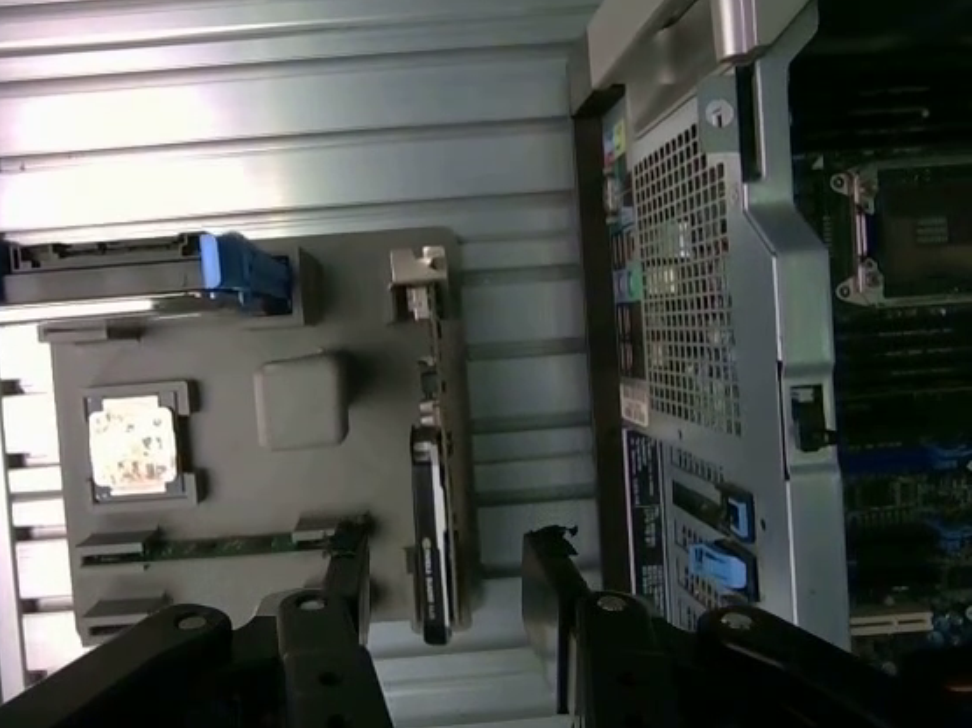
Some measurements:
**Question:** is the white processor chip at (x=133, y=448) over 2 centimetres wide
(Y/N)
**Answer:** Y

